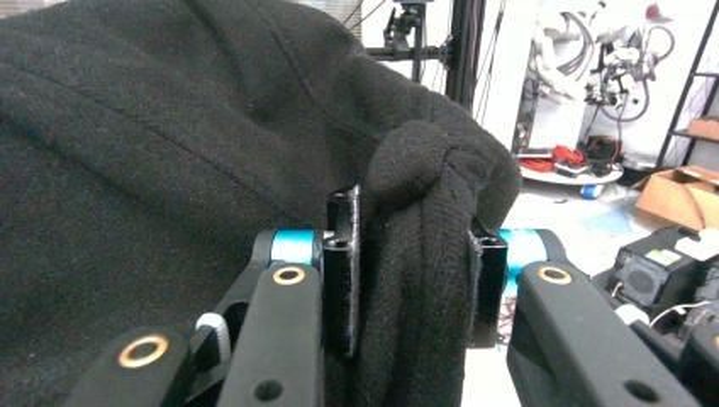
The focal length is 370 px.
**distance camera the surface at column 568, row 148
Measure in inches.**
approx. 105.7in

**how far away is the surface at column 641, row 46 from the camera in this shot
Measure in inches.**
approx. 100.2in

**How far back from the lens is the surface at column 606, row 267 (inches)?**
approx. 62.2in

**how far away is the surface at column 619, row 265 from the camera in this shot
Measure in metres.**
approx. 1.348m

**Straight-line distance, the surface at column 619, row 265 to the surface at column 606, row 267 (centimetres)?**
approx. 26.0cm

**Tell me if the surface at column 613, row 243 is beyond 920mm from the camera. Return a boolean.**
true

